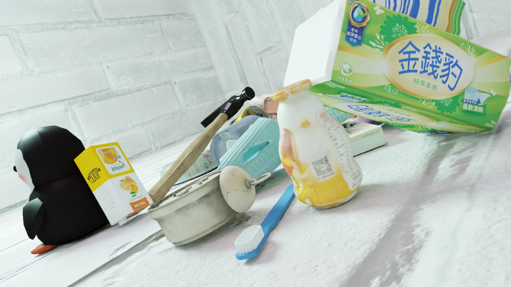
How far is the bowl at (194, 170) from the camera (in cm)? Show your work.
Endpoints: (160, 177), (212, 157)
Real span ≈ 12.3 cm
Apparent span = √((212 − 160)² + (177 − 157)²) = 56 px
Focal length ≈ 370 px
Depth = focal length × real span / apparent span = 370 × 12.3 / 56 = 81.3 cm
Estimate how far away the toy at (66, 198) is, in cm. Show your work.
Endpoints: (35, 129), (71, 242)
Real span ≈ 18.9 cm
Apparent span = √((71 − 35)² + (242 − 129)²) = 119 px
Depth = focal length × real span / apparent span = 370 × 18.9 / 119 = 58.8 cm
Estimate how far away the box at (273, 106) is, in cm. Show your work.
Endpoints: (265, 97), (353, 117)
Real span ≈ 16.9 cm
Apparent span = √((353 − 265)² + (117 − 97)²) = 90 px
Depth = focal length × real span / apparent span = 370 × 16.9 / 90 = 69.5 cm
